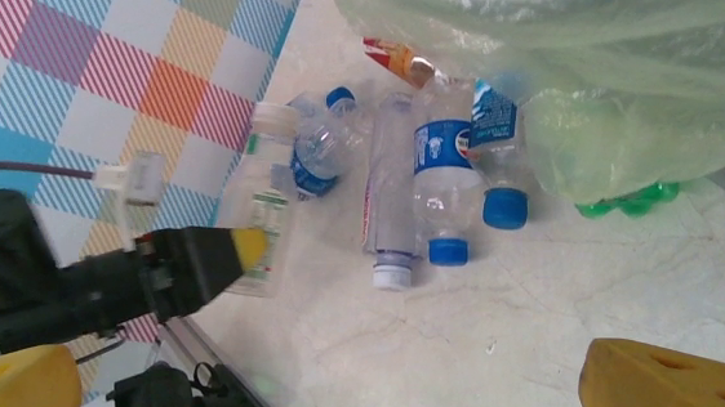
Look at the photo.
**Question:** Reading the picture like a line of English text, which of the green bottle at pixel (634, 204) or the blue cap at pixel (505, 204) would you reach first?
**Answer:** The blue cap

**Question:** Where should a highlight box go to cover the green bottle at pixel (634, 204), left or right?
**Answer:** Right

